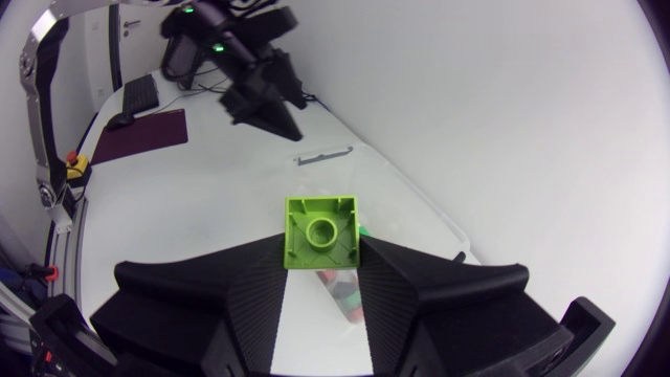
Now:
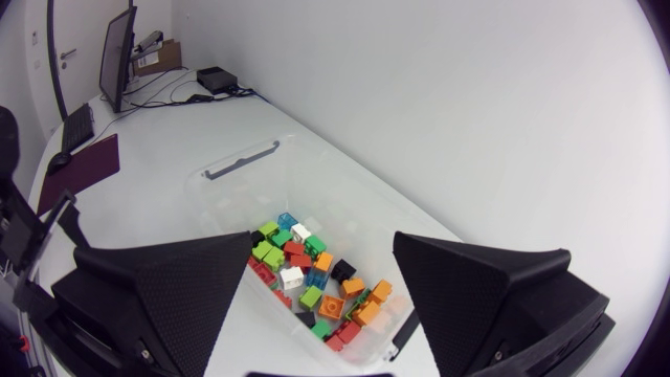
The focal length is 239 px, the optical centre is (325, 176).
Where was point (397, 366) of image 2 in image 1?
hidden
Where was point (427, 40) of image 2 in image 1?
[477, 87]
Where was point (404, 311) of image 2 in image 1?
hidden
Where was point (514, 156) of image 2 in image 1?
[530, 194]
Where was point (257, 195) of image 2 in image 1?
[325, 186]
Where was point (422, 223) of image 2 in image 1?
[451, 229]
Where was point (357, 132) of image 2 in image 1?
[406, 152]
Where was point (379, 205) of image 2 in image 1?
[421, 209]
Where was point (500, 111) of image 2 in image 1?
[525, 155]
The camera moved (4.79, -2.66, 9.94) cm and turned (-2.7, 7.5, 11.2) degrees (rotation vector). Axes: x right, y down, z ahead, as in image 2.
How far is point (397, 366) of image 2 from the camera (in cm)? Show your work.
In image 1: hidden, so can't triangulate
Depth ≈ 25.8 cm
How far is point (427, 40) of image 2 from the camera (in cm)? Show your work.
In image 1: (477, 87)
Lens distortion: too large to triangulate
Depth ≈ 37.9 cm
